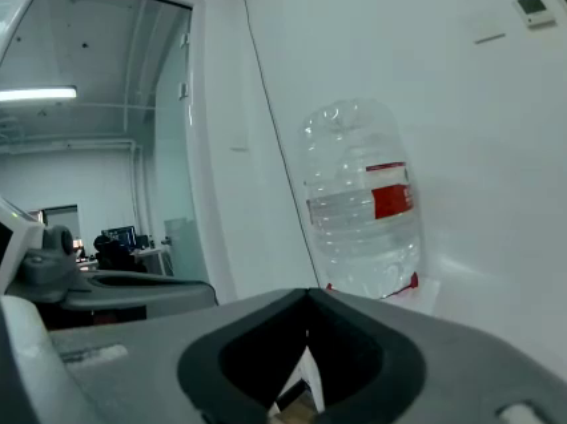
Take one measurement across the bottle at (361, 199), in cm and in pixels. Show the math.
Actual size ≈ 22.6 cm
Opposite edges: (308, 209), (410, 190)
Size in pixels = sqrt((410 - 308)^2 + (209 - 190)^2) = 104 px
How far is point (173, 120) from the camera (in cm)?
99.1
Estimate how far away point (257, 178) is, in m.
0.967
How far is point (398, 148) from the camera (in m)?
0.418
